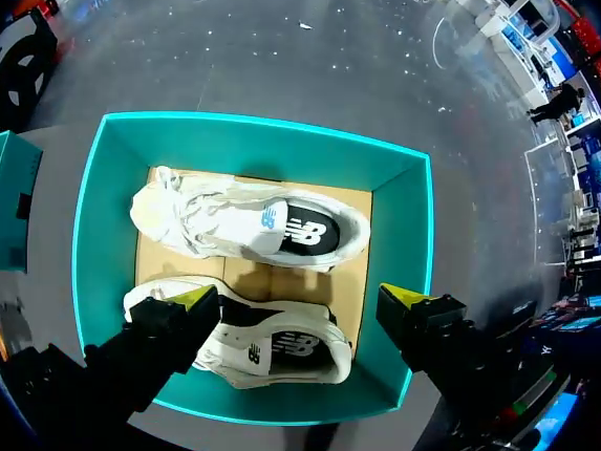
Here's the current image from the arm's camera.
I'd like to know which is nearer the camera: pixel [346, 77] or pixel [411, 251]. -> pixel [411, 251]
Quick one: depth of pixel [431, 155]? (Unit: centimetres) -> 38.3
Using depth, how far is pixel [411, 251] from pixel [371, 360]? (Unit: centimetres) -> 17.1
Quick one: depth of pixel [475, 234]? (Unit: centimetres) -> 38.8
